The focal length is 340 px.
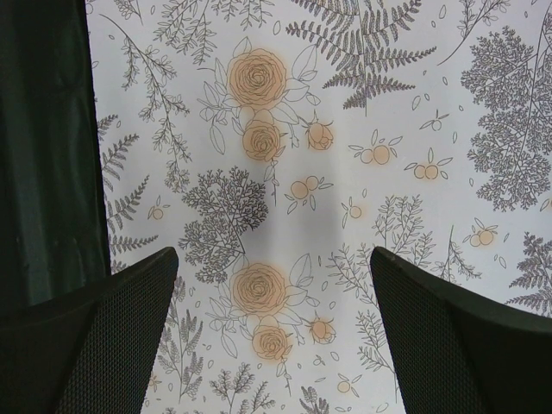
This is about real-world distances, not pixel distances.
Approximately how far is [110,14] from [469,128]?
255 millimetres

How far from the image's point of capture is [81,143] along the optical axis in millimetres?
238

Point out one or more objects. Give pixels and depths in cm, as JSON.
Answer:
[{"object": "bare floral tablecloth", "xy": [285, 172], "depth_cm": 23.6}]

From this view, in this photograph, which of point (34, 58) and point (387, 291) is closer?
point (387, 291)

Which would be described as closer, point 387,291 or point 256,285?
point 387,291

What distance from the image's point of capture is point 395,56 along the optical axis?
0.224 meters

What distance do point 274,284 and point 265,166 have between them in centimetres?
8.5

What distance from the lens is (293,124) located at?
232 mm

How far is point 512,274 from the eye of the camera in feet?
0.783

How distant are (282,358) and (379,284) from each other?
0.144 meters

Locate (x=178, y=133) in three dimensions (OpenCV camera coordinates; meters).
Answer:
(-0.068, -0.054, 0.235)

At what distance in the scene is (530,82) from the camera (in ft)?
0.733

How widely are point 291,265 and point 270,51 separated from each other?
0.148 metres

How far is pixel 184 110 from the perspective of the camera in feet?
0.764

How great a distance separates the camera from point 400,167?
0.763 ft

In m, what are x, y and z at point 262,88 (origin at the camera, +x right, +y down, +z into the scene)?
(-0.009, -0.083, 0.229)

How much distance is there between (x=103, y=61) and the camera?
0.757ft
